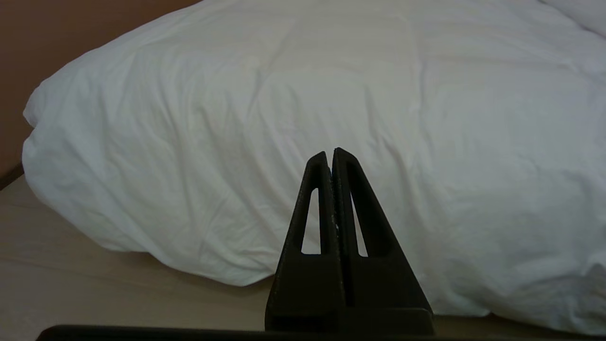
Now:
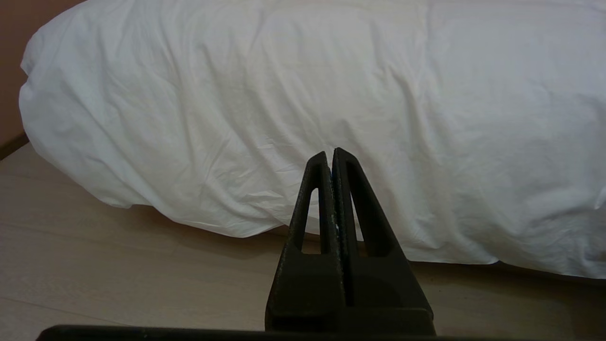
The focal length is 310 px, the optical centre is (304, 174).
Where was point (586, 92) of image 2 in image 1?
[571, 168]
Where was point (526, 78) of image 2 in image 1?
[514, 151]
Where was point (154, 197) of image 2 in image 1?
[154, 248]
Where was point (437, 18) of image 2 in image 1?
[430, 82]
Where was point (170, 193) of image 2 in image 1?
[170, 246]
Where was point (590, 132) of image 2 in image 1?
[575, 207]
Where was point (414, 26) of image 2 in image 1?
[406, 92]
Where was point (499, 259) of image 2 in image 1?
[491, 311]
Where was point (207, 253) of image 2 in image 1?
[207, 289]
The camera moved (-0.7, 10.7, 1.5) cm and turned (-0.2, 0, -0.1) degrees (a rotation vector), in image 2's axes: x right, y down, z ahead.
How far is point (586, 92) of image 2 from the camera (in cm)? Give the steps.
Match in image 1: (571, 168)
Lens distortion: small
Without the rotation = (571, 168) rotated by (0.2, 0, 0.1) degrees = (571, 167)
Shift in y = 167 - 92 = 75 px
Pixels from centre = 167 - 174 = -7 px
Depth = (focal length * move down - pixels from centre * move ahead) / shift = (310 * 10.7 - (-7) * 1.5) / 75 = (3317 - (-10.5)) / 75 = 3327.5 / 75 = 44.4 cm
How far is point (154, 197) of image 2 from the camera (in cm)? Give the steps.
Match in image 1: (154, 248)
Lens distortion: small
Without the rotation = (154, 248) rotated by (0.2, 0, 0.1) degrees = (154, 247)
Shift in y = 247 - 197 = 50 px
Pixels from centre = 247 - 174 = 73 px
Depth = (focal length * move down - pixels from centre * move ahead) / shift = (310 * 10.7 - 73 * 1.5) / 50 = (3317 - 109.5) / 50 = 3207.5 / 50 = 64.2 cm
